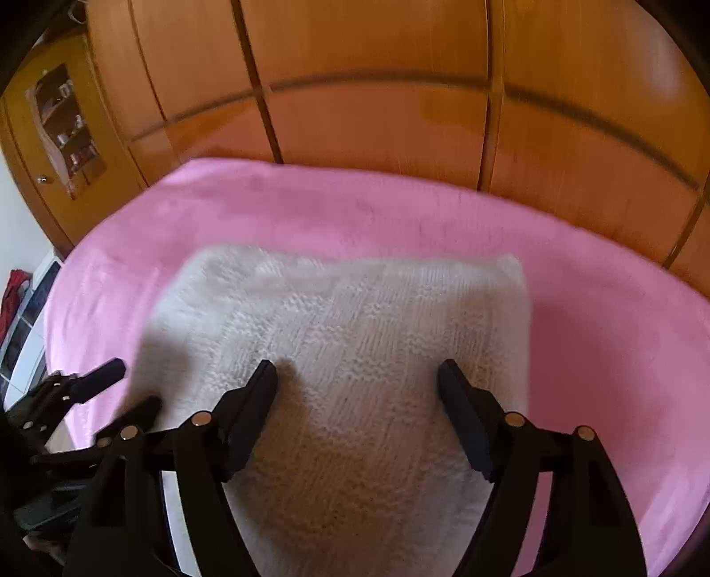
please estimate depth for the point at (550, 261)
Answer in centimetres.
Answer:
21.7cm
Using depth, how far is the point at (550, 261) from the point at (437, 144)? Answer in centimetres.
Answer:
21.4cm
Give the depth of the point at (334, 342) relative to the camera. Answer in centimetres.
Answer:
11.7cm
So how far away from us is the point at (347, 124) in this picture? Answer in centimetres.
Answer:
35.0cm
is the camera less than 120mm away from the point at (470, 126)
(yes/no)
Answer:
no
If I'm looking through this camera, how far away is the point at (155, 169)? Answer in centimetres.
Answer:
67.0cm
